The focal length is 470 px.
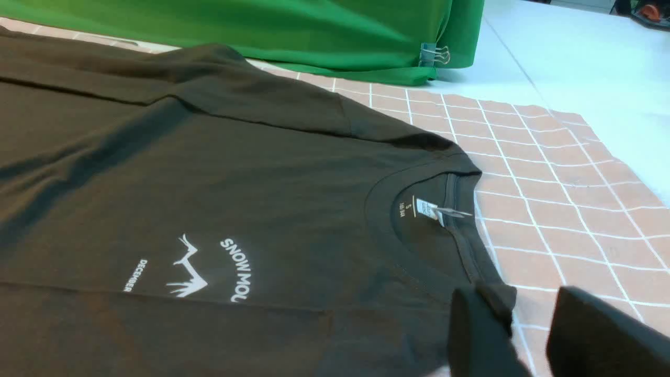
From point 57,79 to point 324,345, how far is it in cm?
42.9

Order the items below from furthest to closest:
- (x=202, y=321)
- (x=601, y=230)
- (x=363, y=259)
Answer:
(x=601, y=230) → (x=363, y=259) → (x=202, y=321)

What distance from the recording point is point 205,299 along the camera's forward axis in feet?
1.002

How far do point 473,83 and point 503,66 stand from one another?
109mm

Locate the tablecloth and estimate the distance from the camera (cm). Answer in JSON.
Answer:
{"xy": [550, 210], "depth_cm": 44.7}

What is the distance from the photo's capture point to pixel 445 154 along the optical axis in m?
0.498

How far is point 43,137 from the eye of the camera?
0.426 metres

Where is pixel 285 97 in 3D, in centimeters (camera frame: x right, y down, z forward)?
(-6.9, -11.7, 55.3)

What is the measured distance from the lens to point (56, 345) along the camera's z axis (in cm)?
26.5

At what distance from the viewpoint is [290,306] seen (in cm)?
31.1

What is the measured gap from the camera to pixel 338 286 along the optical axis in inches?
13.05

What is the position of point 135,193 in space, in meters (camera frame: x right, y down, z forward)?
(-0.168, -0.003, 0.383)

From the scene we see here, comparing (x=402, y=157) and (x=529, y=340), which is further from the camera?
(x=402, y=157)

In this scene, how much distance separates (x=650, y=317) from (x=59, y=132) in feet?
1.688

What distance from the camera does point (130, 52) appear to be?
590 mm

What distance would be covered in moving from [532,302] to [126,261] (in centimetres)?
28.6

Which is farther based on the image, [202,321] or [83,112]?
[83,112]

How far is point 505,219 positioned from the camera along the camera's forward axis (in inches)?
16.72
